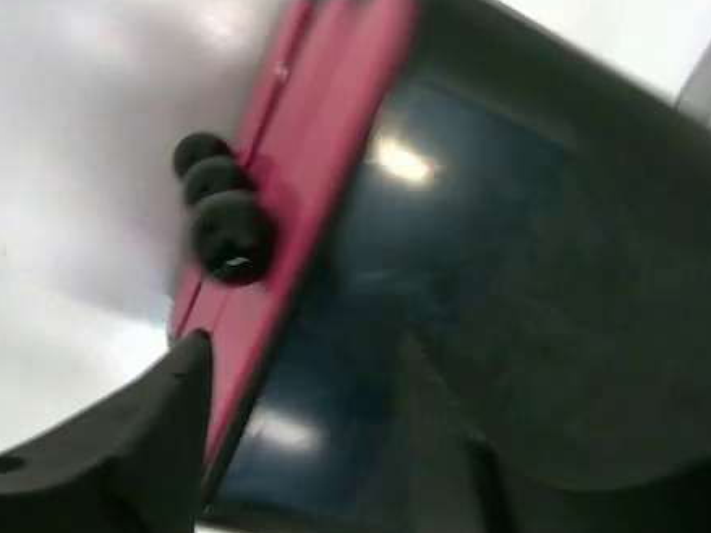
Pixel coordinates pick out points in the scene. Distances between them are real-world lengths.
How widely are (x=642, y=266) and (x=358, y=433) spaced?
0.333 ft

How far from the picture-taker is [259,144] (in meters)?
0.262

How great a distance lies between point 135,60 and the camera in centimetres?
30.9

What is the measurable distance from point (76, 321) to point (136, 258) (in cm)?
5.0

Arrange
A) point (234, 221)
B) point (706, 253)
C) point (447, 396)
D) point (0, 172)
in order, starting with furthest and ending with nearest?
point (0, 172) → point (706, 253) → point (234, 221) → point (447, 396)

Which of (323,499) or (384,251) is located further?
(323,499)

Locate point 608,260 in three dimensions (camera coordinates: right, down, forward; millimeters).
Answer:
(76, -2, 197)

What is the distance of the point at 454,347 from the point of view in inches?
7.66

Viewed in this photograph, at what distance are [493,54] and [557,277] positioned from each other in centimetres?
6.9

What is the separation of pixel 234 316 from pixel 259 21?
179mm

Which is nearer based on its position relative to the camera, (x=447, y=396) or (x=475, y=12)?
(x=447, y=396)

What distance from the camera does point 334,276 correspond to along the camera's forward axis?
176 millimetres

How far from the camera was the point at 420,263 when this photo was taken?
0.181 metres

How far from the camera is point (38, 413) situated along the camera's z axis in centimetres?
35.9

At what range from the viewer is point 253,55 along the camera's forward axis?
1.062 ft

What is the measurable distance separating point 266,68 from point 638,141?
18.6 cm

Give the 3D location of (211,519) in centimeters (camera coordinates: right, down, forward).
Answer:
(-4.5, 7.9, 19.7)

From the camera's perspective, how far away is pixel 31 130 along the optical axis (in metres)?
0.306

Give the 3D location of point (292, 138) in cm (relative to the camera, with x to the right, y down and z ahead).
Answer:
(-2.2, -4.3, 21.3)

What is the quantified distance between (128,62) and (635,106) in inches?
9.21

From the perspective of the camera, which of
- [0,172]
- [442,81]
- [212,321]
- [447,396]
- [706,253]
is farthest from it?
[0,172]

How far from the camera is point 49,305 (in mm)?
339

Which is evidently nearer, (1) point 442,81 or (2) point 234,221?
(1) point 442,81
